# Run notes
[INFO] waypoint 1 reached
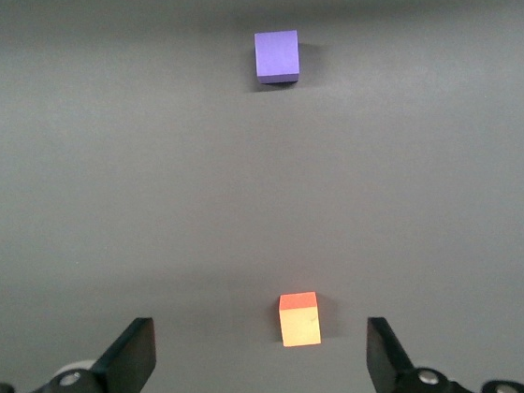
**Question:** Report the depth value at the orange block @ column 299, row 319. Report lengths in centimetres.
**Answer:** Roughly 56.5 cm.

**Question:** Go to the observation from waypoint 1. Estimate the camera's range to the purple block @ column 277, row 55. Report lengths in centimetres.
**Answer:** Roughly 52.5 cm.

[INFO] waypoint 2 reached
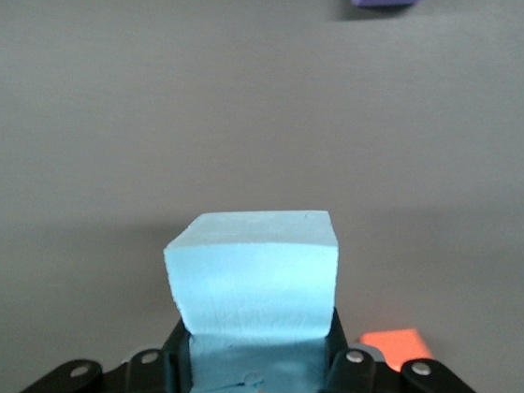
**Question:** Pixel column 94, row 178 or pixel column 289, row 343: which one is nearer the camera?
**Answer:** Pixel column 289, row 343.

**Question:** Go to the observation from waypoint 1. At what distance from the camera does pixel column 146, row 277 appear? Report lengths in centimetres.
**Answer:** Roughly 63.8 cm.

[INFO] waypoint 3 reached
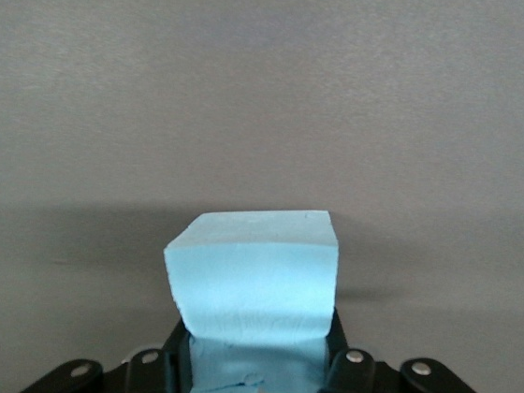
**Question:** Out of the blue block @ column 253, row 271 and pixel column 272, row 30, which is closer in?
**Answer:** The blue block @ column 253, row 271.

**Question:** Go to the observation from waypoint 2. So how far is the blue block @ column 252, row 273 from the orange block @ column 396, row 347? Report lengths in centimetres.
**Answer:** Roughly 33.5 cm.

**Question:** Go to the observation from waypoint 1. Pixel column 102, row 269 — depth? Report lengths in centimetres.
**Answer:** Roughly 64.2 cm.

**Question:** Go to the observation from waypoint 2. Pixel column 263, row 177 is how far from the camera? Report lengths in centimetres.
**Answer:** Roughly 38.8 cm.

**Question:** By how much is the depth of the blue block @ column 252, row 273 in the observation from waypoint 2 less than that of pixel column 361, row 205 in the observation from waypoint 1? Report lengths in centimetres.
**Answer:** 46.8 cm.

